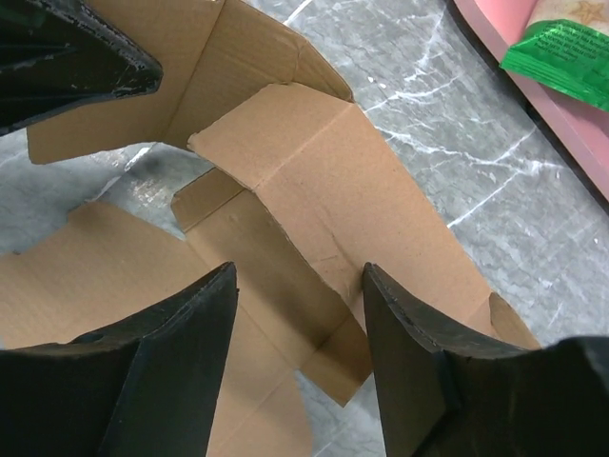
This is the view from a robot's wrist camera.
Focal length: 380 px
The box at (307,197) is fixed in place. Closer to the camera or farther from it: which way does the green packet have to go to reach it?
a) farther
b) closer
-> b
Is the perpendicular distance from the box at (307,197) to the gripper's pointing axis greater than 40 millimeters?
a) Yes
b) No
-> b
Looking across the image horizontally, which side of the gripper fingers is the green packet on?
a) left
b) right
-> b
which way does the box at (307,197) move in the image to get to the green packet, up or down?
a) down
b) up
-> b
